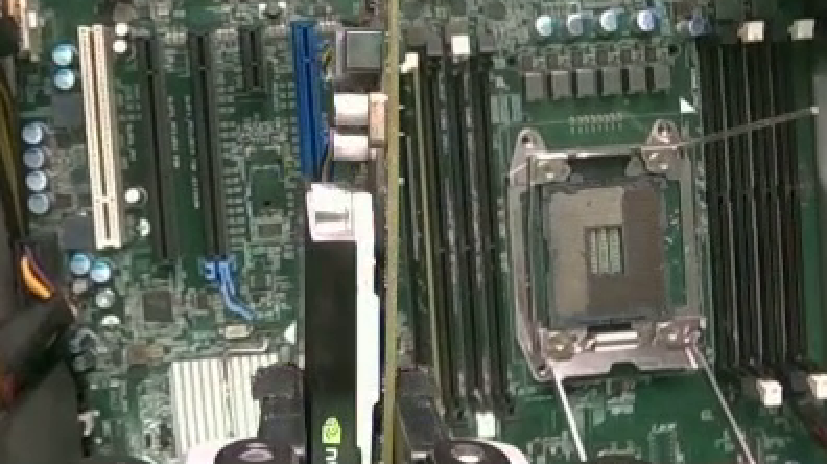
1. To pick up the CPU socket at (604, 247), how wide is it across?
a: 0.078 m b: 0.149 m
a
